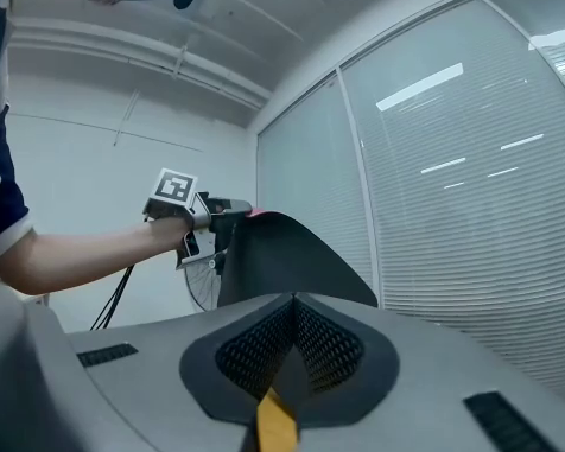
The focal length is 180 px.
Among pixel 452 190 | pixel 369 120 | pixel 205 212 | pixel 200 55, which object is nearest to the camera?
pixel 205 212

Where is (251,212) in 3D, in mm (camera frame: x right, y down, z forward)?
(-70, -28, 393)

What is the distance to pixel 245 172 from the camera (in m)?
1.819

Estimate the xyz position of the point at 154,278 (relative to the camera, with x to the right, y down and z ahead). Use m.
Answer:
(-0.973, 0.415, 1.228)

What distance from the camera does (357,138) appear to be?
84.7 cm

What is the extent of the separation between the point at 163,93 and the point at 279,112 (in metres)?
1.239

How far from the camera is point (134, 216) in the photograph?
1196mm

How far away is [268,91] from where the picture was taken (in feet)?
5.095

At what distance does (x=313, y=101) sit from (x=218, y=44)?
1.457 meters

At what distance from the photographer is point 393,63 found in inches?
25.02

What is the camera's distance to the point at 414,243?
2.059 feet

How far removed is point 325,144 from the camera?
40.42 inches

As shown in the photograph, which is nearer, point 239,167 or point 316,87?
point 316,87

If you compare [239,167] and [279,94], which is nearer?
[279,94]

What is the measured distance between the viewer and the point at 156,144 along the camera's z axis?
132.3 cm

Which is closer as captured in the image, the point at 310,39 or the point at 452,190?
the point at 452,190

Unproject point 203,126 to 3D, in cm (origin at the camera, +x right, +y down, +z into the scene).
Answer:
(-83.0, -99.6, 160.3)

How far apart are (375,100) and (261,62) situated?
5.334ft

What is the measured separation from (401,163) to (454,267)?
0.491m

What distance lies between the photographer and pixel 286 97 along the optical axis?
1.361 meters

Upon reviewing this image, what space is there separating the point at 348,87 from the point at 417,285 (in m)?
1.171

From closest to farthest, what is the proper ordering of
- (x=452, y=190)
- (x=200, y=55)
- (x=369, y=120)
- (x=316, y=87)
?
(x=452, y=190) < (x=369, y=120) < (x=316, y=87) < (x=200, y=55)

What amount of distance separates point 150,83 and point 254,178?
1.510m
